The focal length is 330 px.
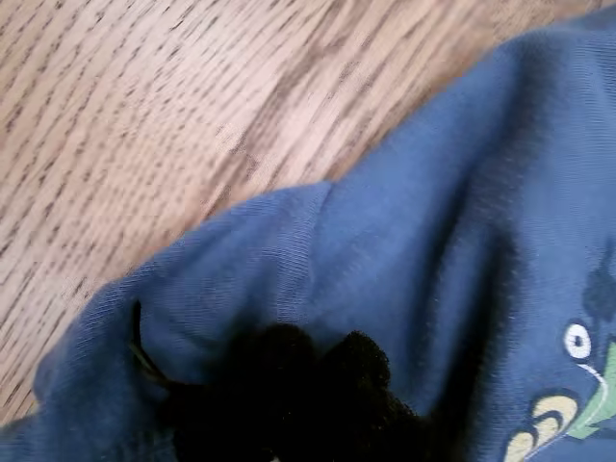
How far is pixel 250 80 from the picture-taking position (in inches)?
3.38

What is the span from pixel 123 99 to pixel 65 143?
1.7 cm

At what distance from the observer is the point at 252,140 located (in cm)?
8.8

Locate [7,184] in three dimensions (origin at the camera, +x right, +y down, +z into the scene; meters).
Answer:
(-0.068, -0.010, 0.075)

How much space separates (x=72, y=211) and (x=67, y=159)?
0.01 metres

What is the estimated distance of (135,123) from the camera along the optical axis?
8.0 cm

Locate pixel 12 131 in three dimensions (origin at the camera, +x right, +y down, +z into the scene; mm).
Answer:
(-66, -22, 74)

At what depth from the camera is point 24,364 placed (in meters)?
0.08

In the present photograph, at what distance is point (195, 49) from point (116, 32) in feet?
0.06

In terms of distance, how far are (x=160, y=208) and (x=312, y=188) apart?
0.04m

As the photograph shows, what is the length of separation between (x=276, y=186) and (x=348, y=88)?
3.4 centimetres

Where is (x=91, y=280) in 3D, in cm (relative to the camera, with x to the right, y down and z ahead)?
(-5.3, 1.2, 8.1)

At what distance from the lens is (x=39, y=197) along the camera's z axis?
77mm

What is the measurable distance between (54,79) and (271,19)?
53mm

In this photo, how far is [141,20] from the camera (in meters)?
0.08

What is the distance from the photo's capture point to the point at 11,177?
75 millimetres

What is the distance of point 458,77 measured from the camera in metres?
0.10

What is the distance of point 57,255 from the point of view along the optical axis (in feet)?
0.26
